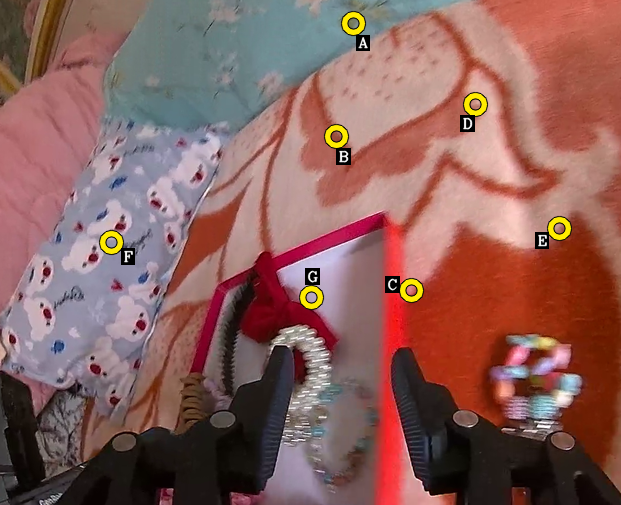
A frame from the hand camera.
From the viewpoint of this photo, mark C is 0.23 m away.
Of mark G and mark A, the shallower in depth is mark G.
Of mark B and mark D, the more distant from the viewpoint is mark B.
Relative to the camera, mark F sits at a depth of 0.47 m.
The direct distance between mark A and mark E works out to 0.37 m.
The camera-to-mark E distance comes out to 0.18 m.
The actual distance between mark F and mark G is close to 0.37 m.
